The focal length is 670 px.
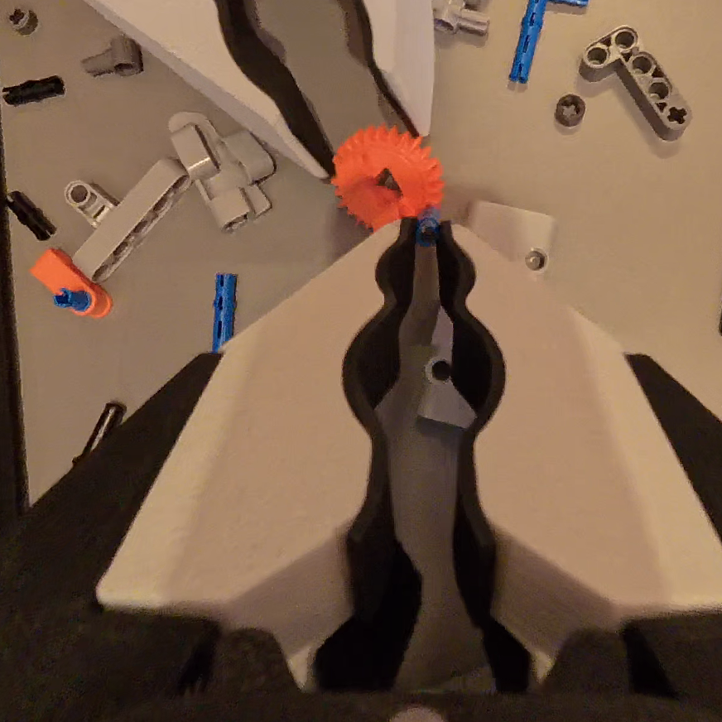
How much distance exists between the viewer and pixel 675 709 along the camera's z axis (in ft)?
0.174

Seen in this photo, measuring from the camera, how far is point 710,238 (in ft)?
0.520

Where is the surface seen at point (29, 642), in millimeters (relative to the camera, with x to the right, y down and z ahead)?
(-29, 25, 66)

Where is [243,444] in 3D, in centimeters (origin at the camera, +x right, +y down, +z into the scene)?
(-1.3, 0.9, 8.3)

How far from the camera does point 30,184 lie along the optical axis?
0.199 meters

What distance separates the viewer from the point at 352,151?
0.157m

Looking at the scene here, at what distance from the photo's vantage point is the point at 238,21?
5.28 inches

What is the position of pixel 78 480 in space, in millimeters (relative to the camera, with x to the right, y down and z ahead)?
(-31, 13, 81)

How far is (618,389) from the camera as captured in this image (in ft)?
0.284

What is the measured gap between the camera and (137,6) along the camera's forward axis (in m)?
0.126

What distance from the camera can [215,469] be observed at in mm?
80

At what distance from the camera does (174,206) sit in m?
0.189
